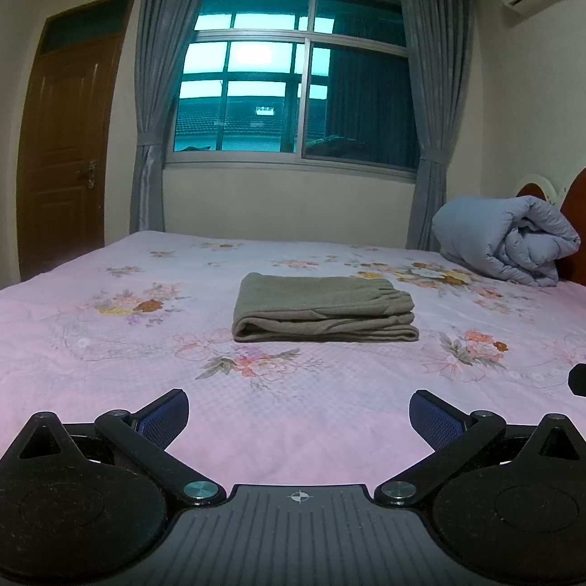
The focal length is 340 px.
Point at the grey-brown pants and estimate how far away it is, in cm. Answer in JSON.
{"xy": [322, 311], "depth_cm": 52.7}
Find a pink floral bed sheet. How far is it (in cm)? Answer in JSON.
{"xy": [74, 361], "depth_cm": 37.1}
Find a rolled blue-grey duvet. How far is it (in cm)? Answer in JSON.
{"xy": [508, 238], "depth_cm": 106.5}
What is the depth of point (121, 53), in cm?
145.7
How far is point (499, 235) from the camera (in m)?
1.052
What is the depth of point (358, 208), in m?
2.006
